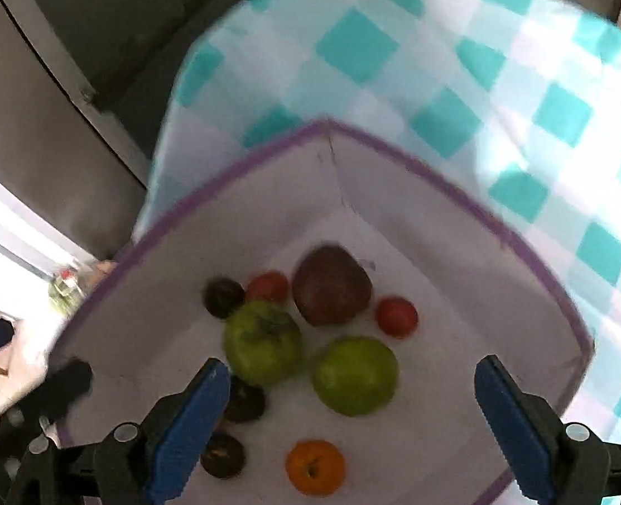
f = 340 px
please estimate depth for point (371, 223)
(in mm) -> It's roughly 318 millimetres from the lens.
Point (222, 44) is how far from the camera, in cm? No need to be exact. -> Its depth is about 23 centimetres.
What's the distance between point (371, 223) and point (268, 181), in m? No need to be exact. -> About 0.10 metres.
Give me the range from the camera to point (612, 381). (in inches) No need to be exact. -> Looks like 8 inches.
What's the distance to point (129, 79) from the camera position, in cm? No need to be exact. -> That's 47 centimetres.
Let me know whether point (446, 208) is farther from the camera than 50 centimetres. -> No.
